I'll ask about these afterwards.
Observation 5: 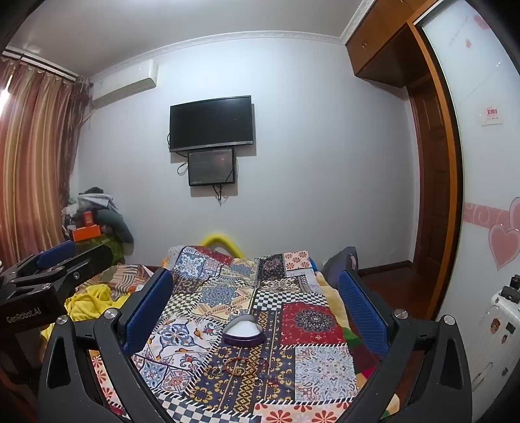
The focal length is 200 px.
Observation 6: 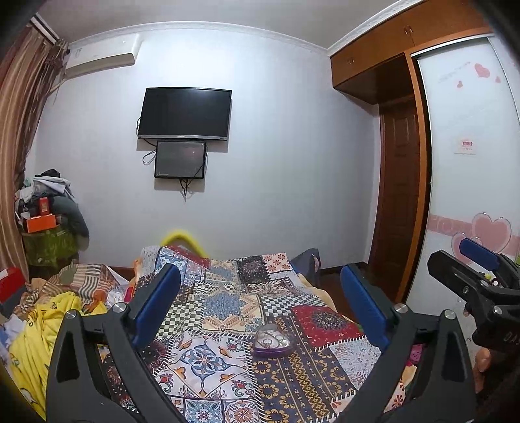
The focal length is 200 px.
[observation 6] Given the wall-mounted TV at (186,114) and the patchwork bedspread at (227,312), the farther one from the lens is the wall-mounted TV.
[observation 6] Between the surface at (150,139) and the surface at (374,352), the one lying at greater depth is the surface at (150,139).
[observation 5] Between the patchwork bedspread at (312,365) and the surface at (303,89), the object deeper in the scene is the surface at (303,89).
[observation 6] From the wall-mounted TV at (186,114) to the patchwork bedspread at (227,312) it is 142 centimetres.
